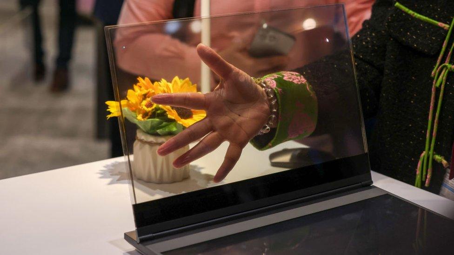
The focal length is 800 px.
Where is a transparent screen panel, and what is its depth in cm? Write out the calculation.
Location: (257, 58)
Endpoints: (121, 114), (356, 84)
Apparent span = √((356 - 121)² + (114 - 84)²) = 237 px
Physical span ≈ 37.3 cm
Depth = focal length × physical span / apparent span = 800 × 37.3 / 237 = 125.9 cm
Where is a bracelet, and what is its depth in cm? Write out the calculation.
Location: (271, 104)
Endpoints: (261, 78), (269, 131)
Apparent span = √((269 - 261)² + (131 - 78)²) = 54 px
Physical span ≈ 8.4 cm
Depth = focal length × physical span / apparent span = 800 × 8.4 / 54 = 124.4 cm
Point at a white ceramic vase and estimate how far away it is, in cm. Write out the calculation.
Location: (155, 161)
Endpoints: (134, 142), (181, 180)
Apparent span = √((181 - 134)² + (180 - 142)²) = 60 px
Physical span ≈ 9.2 cm
Depth = focal length × physical span / apparent span = 800 × 9.2 / 60 = 122.7 cm
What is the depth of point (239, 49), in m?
1.262
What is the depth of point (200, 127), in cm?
119.3
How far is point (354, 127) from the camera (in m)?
1.357
